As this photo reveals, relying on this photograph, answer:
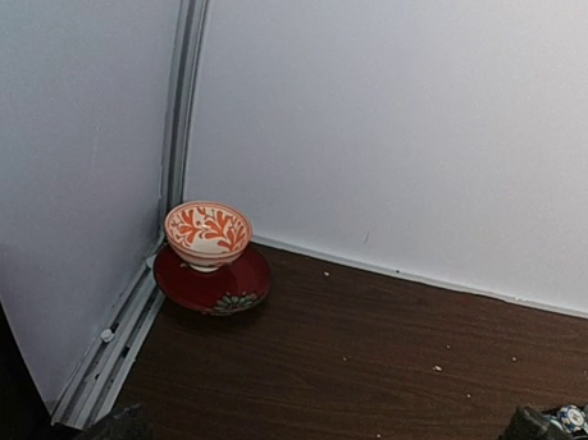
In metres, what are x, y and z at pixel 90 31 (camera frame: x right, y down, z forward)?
(-0.180, -0.163, 0.325)

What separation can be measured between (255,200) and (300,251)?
0.344 ft

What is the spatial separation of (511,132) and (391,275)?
28.7 centimetres

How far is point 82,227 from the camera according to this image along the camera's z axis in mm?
410

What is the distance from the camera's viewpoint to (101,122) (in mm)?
400

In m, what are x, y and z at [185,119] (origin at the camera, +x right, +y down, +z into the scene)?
(-0.157, -0.143, 0.595)

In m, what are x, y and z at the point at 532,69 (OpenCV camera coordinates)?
(0.327, -0.208, 0.507)

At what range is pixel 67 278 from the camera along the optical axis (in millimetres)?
395

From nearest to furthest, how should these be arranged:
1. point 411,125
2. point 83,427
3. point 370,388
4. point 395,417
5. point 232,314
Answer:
point 83,427
point 395,417
point 370,388
point 232,314
point 411,125

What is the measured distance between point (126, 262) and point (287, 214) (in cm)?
25.3

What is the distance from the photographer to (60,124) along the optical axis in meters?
0.326

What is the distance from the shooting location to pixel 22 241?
305mm

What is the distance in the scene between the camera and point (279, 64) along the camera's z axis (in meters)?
0.555

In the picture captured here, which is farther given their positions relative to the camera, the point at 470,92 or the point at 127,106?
the point at 470,92

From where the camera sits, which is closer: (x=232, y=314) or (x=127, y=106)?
(x=127, y=106)

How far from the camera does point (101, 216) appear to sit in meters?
0.452

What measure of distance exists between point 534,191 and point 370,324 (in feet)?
1.068

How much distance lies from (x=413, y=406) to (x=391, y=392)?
3.1 cm

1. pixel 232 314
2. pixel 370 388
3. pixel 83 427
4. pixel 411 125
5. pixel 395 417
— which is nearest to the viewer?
pixel 83 427

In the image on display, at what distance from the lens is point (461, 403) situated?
47.0 centimetres

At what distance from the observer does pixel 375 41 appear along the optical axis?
1.719 feet

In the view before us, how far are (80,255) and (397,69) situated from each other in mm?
449

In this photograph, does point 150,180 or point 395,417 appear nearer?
point 395,417
